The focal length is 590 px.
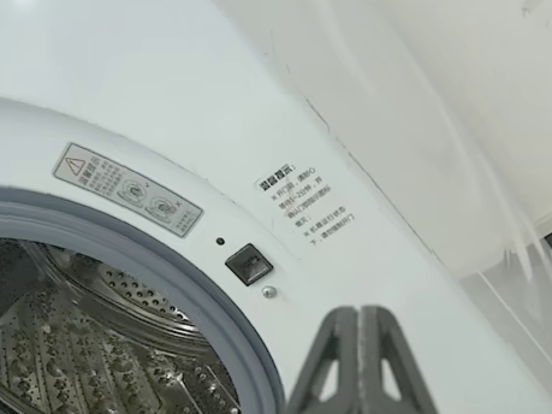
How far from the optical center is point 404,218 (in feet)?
1.046

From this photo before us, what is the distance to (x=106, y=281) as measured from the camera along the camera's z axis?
0.908 m

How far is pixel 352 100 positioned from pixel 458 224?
12.3 cm

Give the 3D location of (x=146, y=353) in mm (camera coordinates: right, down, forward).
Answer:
(-193, 218, 890)

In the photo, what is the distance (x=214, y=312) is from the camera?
0.387 m

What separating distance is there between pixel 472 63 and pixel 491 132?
0.110 meters

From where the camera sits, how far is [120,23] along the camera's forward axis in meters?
0.299

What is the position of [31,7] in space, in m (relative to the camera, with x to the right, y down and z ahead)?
(-0.113, -0.091, 0.305)

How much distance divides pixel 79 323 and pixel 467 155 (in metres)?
0.577

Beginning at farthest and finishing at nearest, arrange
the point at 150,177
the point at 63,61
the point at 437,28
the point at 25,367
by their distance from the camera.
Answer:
the point at 437,28
the point at 25,367
the point at 150,177
the point at 63,61

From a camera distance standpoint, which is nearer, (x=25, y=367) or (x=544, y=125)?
(x=25, y=367)

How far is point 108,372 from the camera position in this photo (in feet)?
2.709

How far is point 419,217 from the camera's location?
34.4 cm

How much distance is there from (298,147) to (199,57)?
0.063m

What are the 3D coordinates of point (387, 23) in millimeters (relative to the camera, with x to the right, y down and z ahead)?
(135, -218, 733)

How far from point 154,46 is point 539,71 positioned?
0.713 metres

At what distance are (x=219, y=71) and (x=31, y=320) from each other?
2.045 feet

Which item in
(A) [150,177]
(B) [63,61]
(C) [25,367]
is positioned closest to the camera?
(B) [63,61]

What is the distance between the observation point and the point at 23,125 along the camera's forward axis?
35.4 cm

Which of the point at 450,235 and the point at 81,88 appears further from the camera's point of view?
the point at 450,235

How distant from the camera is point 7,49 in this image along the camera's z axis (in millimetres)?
316

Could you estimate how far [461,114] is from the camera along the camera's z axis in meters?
0.901

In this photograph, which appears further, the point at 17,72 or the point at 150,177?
the point at 150,177
